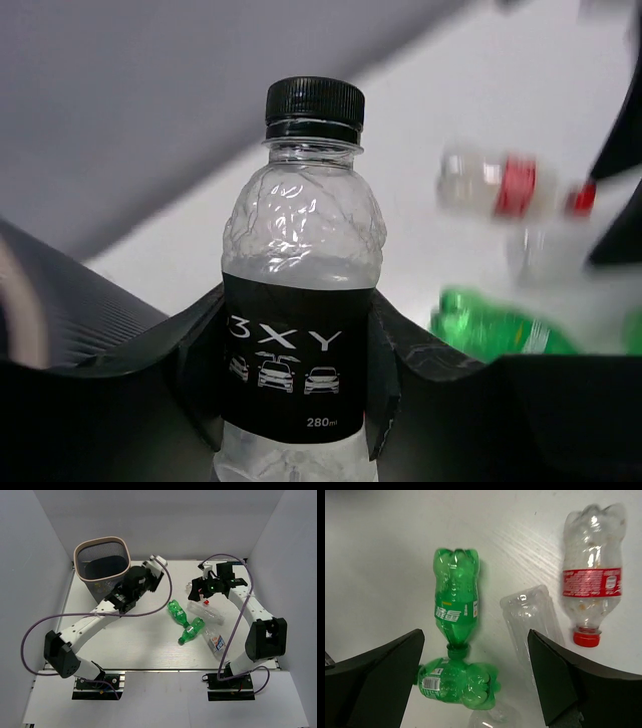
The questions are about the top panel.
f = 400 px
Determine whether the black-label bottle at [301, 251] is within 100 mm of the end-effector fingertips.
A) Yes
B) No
A)

